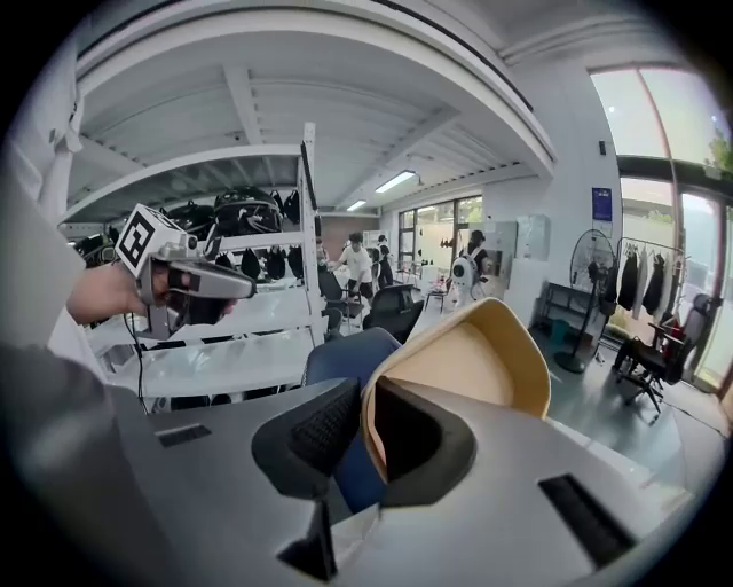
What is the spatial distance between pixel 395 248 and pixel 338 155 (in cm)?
334.7

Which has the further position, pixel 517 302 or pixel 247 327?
pixel 517 302

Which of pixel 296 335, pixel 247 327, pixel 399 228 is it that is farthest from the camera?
pixel 399 228

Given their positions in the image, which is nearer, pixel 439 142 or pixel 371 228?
pixel 439 142

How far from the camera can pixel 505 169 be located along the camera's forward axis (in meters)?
2.186

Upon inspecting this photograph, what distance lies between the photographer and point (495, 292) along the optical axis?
252.7 centimetres

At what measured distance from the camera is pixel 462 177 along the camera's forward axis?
3.078 meters

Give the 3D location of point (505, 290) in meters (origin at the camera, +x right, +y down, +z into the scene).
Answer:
(2.227, -0.078, 2.343)

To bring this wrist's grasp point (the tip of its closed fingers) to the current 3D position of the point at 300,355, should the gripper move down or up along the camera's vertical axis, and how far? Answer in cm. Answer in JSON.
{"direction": "down", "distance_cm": 37.2}

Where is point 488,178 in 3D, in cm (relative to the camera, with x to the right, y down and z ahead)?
(234.6, -225.7, 255.5)

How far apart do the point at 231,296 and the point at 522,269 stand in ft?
10.206

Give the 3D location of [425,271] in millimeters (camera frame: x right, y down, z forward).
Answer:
(1585, -654, 4500)

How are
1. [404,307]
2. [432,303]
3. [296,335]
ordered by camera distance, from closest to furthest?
[404,307] → [296,335] → [432,303]

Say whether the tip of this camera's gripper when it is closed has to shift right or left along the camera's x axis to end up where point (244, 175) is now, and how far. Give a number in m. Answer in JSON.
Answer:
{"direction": "left", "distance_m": 0.760}

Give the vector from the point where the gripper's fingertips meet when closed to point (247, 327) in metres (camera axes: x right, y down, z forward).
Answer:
(-0.605, 0.111, 0.681)

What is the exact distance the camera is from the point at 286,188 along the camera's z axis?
45.87 inches

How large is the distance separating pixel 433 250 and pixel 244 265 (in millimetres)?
4659

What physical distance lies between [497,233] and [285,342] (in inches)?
131.55

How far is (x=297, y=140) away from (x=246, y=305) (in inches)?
95.19

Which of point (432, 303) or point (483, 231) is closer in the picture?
point (483, 231)

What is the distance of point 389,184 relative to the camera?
2.907 m

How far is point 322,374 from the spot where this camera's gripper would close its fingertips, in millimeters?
436

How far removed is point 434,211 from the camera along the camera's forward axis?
4429 mm

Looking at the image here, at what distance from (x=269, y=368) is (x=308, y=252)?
2.594 ft

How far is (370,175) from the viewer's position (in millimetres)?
3203

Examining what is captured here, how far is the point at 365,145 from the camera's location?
216.0 cm

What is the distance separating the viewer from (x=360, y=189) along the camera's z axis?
3915 millimetres
